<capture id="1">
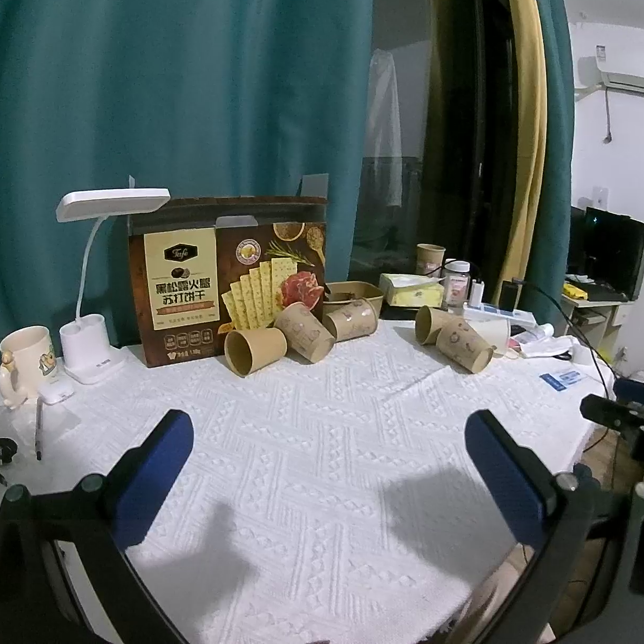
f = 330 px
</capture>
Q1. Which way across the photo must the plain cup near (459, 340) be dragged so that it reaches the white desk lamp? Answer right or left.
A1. left

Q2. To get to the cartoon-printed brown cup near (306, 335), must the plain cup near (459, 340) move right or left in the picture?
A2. left

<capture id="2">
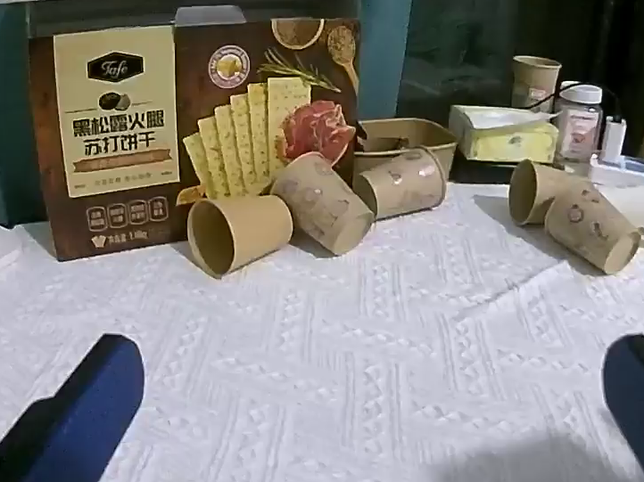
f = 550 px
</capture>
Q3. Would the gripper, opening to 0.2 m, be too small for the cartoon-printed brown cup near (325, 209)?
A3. No.

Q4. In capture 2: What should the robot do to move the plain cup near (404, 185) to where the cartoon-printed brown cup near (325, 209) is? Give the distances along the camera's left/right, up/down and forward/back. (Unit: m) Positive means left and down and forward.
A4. (0.079, 0.022, -0.078)

